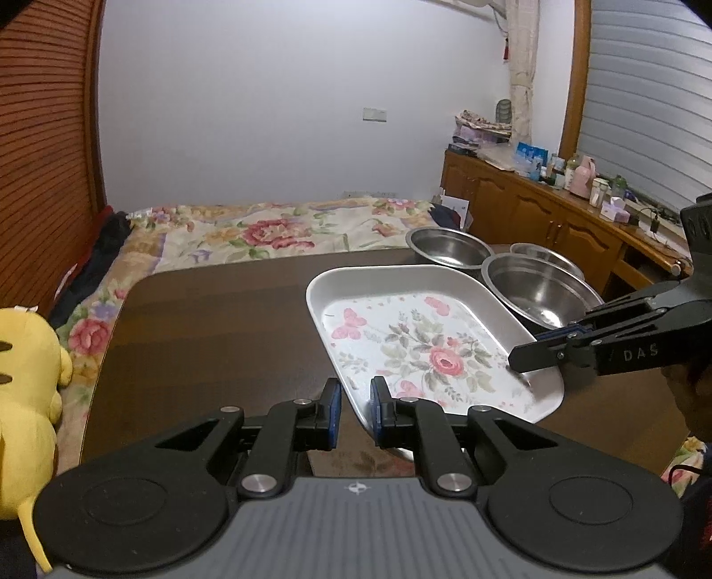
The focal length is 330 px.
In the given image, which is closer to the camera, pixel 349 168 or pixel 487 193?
pixel 487 193

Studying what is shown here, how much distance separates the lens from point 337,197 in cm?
218.4

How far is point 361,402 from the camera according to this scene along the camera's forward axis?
0.163 m

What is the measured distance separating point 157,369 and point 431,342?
9.56 inches

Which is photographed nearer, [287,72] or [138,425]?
[138,425]

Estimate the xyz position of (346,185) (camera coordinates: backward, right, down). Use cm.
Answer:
(-215.9, -9.1, -84.3)

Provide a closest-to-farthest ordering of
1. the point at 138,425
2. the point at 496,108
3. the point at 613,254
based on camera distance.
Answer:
1. the point at 138,425
2. the point at 613,254
3. the point at 496,108

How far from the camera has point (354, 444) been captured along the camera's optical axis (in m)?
0.230

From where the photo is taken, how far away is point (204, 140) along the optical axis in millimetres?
1680

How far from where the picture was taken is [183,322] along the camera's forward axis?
1.065 ft

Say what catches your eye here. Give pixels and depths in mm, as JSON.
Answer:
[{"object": "dark table", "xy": [214, 321], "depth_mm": 332}]

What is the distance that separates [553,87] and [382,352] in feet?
7.573

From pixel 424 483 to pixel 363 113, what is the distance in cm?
225.2

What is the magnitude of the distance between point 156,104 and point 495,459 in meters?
2.236

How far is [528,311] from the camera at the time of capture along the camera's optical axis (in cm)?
39.6

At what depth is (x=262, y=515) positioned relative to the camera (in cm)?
5.0

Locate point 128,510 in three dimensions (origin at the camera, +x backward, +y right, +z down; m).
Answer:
(-0.041, -0.042, 0.037)

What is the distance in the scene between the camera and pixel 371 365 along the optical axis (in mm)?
190
